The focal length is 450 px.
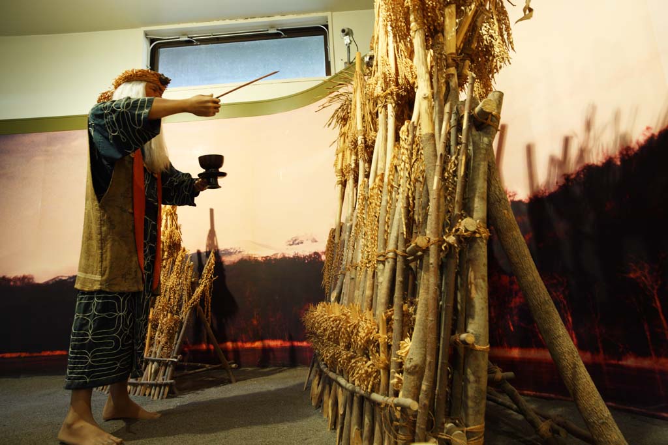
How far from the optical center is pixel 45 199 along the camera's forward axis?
12.8 feet

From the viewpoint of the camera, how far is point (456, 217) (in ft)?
4.61

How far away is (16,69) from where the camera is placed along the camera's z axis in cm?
408

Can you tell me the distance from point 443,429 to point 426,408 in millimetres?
90

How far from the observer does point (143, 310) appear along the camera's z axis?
2.17 meters

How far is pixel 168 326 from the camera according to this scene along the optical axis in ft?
9.37

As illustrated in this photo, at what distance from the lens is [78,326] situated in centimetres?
192

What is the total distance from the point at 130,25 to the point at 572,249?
4.10 metres

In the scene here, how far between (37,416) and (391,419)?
2.04 metres

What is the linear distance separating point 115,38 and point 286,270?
271cm

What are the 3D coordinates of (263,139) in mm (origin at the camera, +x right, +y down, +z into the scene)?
(-605, -708, 3832)

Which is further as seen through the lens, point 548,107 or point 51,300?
point 51,300

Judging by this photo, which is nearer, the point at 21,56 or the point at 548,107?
the point at 548,107

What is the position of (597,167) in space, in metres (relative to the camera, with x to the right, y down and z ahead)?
(1.17, -0.24, 1.99)

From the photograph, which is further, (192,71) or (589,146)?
(192,71)

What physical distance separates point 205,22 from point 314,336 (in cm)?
327

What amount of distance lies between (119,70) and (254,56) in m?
1.23

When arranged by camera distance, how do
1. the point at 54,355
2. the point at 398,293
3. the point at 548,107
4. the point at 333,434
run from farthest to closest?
the point at 54,355, the point at 548,107, the point at 333,434, the point at 398,293

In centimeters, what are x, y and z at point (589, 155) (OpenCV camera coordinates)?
(116, -30, 203)

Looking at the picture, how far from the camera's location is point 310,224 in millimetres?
3635

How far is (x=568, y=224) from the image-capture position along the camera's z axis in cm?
209

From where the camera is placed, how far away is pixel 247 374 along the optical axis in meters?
3.30

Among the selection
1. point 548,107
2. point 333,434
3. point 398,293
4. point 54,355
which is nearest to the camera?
point 398,293
